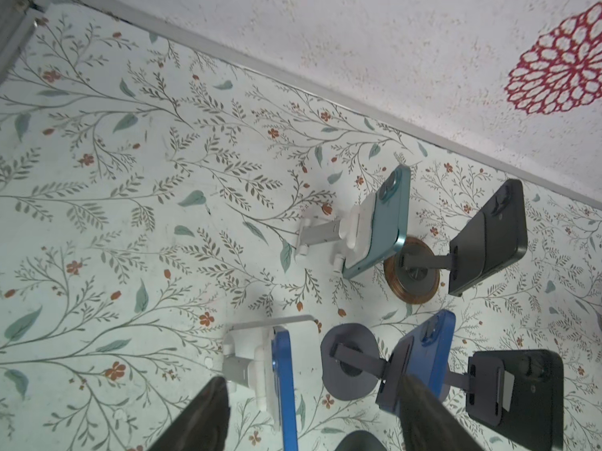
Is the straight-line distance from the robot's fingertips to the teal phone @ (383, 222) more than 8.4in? No
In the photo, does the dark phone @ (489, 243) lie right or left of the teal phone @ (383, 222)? right
